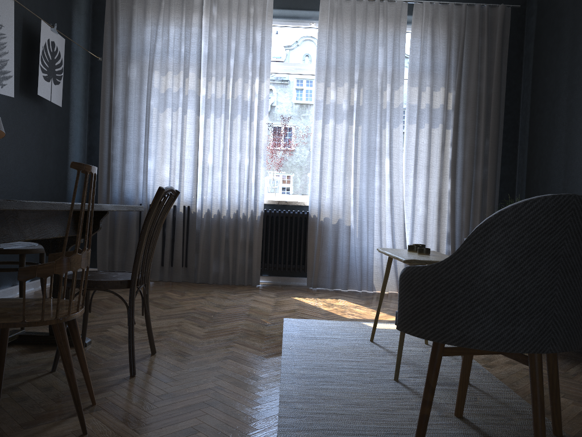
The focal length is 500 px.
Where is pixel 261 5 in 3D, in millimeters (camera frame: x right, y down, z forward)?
(-284, -2106, 4805)

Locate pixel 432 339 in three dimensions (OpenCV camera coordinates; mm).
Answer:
(429, 341, 1525)

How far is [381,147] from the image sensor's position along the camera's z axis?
4776 mm

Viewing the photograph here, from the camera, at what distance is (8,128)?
363cm

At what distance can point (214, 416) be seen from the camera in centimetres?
177

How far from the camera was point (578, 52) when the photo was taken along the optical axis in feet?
13.2

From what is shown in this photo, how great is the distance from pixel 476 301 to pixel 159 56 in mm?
4260

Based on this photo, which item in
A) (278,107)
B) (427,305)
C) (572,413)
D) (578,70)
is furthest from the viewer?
(278,107)

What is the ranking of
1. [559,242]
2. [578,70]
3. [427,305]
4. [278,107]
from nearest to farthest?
[559,242] < [427,305] < [578,70] < [278,107]

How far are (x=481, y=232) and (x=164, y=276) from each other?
12.7 feet

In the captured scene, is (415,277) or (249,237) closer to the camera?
(415,277)

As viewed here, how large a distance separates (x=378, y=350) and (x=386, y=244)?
7.17 ft

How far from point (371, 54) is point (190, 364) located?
3590 mm

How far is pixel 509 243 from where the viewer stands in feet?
4.60

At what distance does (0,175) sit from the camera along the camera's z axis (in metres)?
3.55

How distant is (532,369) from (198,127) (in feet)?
12.9

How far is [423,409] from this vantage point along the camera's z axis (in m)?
1.59

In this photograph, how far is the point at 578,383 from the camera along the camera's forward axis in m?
2.31

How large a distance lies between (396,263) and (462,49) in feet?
6.97

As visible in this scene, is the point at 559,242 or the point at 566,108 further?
the point at 566,108

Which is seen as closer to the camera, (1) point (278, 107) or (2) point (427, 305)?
(2) point (427, 305)

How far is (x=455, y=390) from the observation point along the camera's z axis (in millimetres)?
2134

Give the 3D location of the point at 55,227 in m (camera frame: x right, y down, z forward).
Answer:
(-1.05, 0.00, 2.26)
